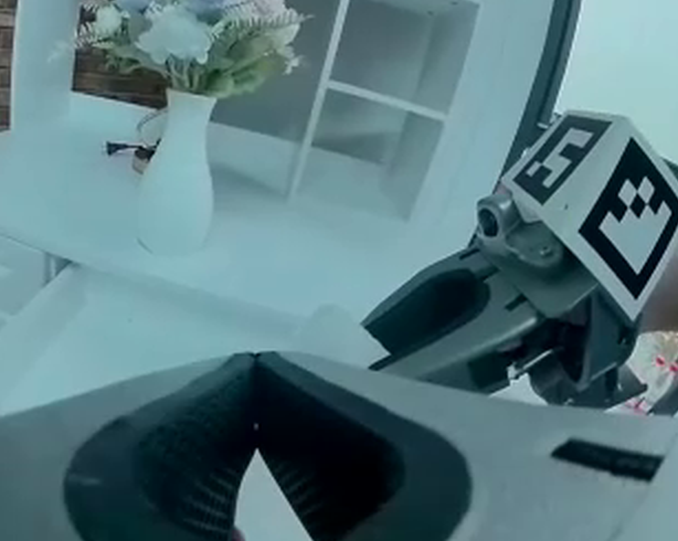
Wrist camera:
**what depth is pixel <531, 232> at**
18.1 cm

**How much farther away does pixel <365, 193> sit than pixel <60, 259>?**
52.8 cm

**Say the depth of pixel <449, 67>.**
65.7 cm

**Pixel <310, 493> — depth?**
9.4 cm

